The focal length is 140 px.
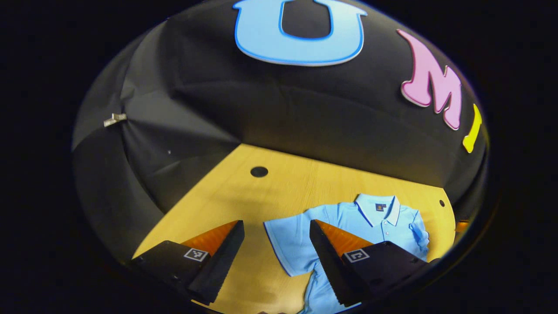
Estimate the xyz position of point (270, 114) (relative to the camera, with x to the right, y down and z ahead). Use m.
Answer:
(-0.032, -0.141, 0.367)

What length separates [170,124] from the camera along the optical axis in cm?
36.5

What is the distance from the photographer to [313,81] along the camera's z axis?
0.826 feet

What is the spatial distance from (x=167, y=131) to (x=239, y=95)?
316 mm

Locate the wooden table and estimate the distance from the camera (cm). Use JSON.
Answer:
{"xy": [244, 196], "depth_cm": 34.7}

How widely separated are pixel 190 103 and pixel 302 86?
1.191ft

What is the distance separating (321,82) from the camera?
0.248 metres

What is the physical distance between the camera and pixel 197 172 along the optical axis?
445mm

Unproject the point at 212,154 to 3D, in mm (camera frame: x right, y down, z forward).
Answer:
(-278, -24, 512)

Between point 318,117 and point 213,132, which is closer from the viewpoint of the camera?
point 318,117

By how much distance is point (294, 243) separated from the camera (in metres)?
0.239

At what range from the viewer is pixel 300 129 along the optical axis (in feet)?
1.281

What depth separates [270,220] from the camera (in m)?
0.287

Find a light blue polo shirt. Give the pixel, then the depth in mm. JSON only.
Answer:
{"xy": [348, 226], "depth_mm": 273}

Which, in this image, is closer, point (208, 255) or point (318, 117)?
point (208, 255)

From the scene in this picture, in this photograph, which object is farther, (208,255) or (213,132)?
(213,132)

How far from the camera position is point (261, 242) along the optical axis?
240mm

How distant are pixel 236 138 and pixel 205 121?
0.141m

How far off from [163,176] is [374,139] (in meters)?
0.747
